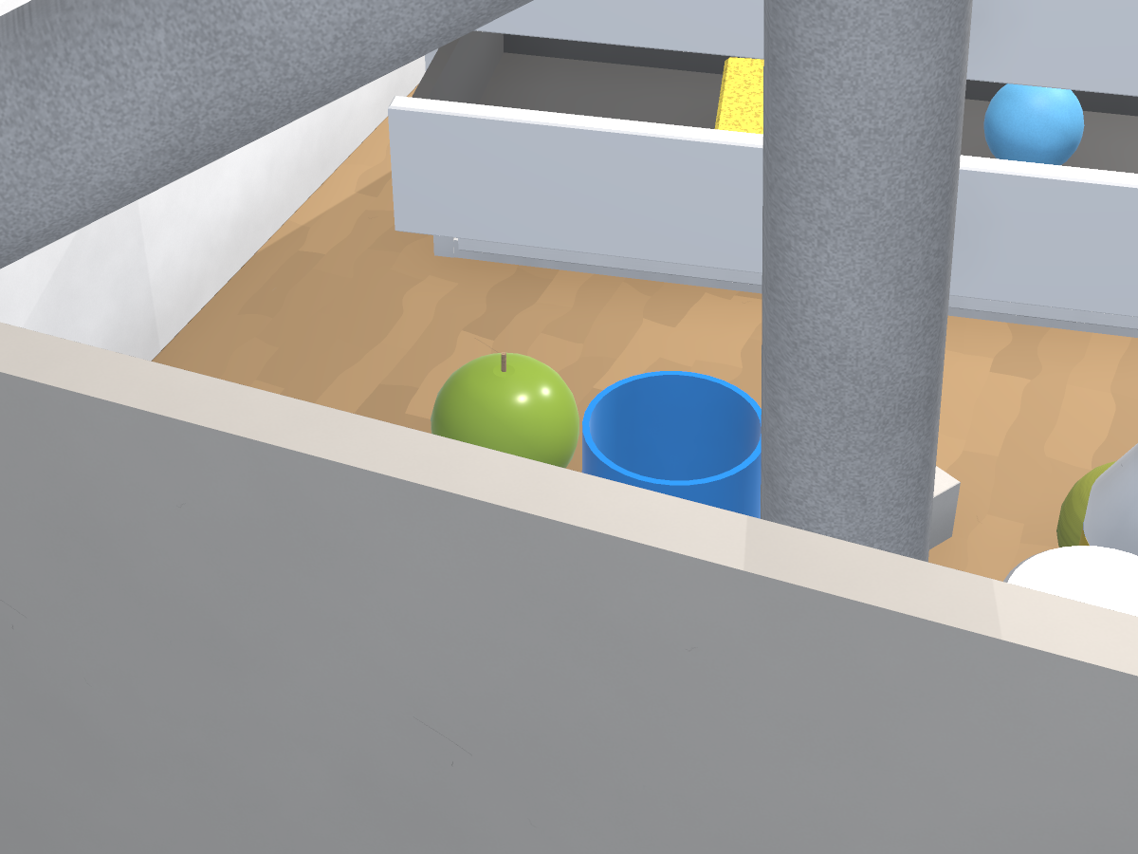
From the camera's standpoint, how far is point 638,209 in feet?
3.138

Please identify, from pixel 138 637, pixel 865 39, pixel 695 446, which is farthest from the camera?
pixel 695 446

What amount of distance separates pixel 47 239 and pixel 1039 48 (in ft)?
1.883

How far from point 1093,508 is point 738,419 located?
0.515 ft

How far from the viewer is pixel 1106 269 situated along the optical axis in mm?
924

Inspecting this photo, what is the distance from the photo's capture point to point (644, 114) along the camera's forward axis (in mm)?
1083

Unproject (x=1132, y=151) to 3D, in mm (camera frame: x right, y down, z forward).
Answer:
(296, -145, 1053)

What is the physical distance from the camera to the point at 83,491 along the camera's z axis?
56.8 cm

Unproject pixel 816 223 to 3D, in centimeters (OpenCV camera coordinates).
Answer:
(6.6, -5.4, 53.6)

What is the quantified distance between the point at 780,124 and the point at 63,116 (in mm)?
185

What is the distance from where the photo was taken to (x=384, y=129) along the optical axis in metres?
1.270

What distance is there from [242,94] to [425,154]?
0.503 m

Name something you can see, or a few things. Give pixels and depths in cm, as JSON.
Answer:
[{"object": "ball", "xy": [1034, 124], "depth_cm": 100.1}]

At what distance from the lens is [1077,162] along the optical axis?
1044mm

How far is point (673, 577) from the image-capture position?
0.499 metres

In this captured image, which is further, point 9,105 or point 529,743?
point 529,743

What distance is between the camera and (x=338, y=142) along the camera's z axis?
50.08 inches

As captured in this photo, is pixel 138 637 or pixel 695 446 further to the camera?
pixel 695 446
